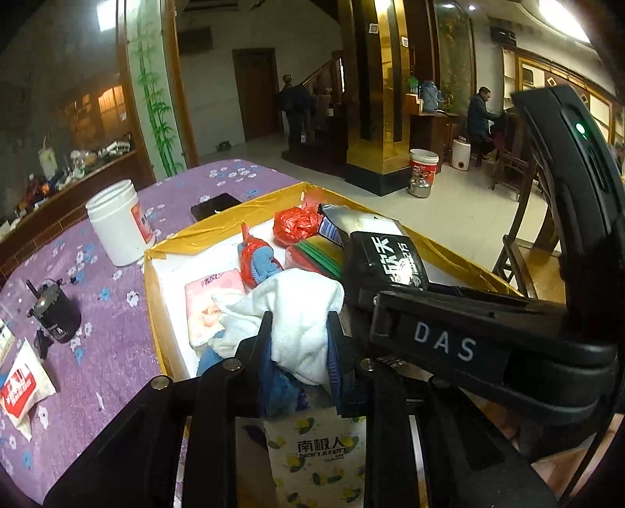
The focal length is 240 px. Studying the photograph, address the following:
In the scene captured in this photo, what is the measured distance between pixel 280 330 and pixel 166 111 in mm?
1284

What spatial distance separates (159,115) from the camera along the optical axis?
89.6 centimetres

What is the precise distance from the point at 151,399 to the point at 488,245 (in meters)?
1.873

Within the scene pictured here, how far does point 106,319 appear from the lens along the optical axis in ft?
0.648

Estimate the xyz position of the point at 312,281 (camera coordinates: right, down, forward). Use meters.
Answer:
(0.006, 0.013, 0.128)

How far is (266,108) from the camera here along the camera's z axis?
12.663ft

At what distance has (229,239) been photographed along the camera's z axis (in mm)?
279

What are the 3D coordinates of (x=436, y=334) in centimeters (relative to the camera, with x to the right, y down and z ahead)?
(4.2, 2.4, 6.3)

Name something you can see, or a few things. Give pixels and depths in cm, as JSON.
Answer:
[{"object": "purple flowered tablecloth", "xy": [117, 352], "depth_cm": 16.5}, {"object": "black phone", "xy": [215, 205], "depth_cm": 37.8}, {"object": "white jar", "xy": [117, 223], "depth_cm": 24.4}, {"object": "patterned tissue pack", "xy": [316, 453], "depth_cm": 8.2}, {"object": "pink tissue pack", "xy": [207, 297], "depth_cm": 18.5}, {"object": "red bag", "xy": [295, 225], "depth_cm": 24.8}]

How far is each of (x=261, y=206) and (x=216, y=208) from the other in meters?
0.116

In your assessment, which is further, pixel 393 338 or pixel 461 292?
pixel 461 292

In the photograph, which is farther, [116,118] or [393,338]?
[116,118]

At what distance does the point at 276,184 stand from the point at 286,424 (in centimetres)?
39.7

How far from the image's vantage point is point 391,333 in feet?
0.265

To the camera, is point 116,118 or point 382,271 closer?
point 382,271

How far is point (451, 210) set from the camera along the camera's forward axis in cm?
167.7

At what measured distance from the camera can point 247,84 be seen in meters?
3.424

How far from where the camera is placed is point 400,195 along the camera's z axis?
75.23 inches
